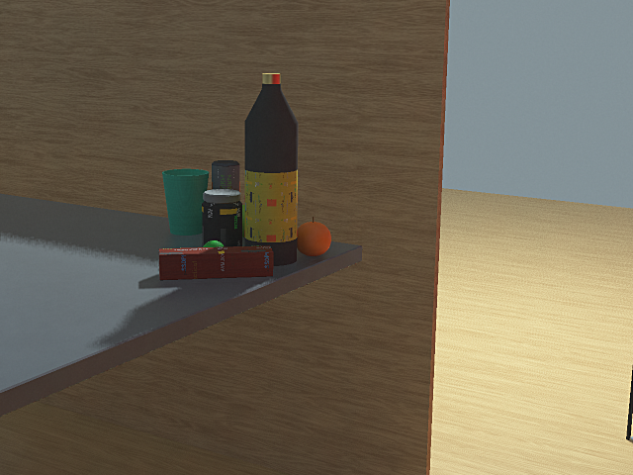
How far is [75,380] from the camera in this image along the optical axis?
3.803 ft

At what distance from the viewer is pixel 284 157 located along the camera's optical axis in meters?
1.574

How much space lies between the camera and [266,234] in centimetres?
159.6

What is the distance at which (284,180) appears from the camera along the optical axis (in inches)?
62.31

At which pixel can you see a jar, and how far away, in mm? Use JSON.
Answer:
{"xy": [222, 217], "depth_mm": 1652}

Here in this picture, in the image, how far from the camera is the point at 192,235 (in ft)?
5.995

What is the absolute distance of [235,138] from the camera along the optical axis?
2.243m

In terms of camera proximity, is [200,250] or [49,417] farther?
[49,417]

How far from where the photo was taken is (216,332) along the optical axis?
237.9cm

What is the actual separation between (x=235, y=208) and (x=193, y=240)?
0.159 m

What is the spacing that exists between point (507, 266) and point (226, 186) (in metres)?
2.737

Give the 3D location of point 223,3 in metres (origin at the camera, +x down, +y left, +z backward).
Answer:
(-0.526, 0.210, -2.194)

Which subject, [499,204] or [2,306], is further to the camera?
[499,204]

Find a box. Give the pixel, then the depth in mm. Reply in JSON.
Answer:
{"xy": [216, 262], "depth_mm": 1521}

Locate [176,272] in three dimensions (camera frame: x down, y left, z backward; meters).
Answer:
(0.054, 0.217, -1.513)

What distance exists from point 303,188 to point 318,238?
0.540 metres

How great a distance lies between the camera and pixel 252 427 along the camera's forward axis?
2.374 m

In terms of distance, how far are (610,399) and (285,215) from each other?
1.616 m
